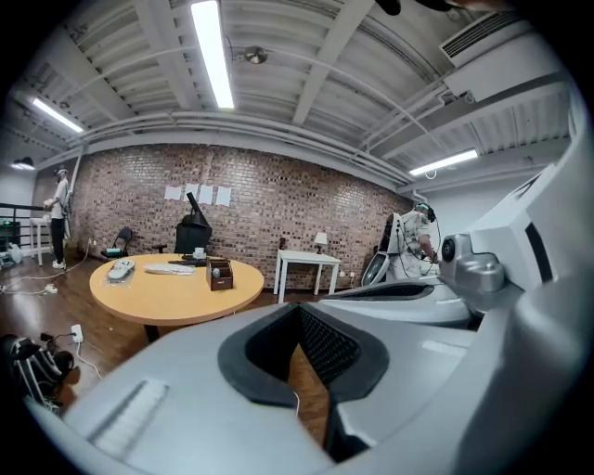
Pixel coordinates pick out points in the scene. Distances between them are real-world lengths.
the spot at pixel (x=213, y=298) / the spot at pixel (x=360, y=148) distance - 2.9 meters
the spot at pixel (x=213, y=298) z distance from camera - 0.5 meters
the spot at pixel (x=360, y=148) compared to the spot at pixel (x=364, y=245), nearer - the spot at pixel (x=360, y=148)
the spot at pixel (x=327, y=288) depth value - 2.6 meters
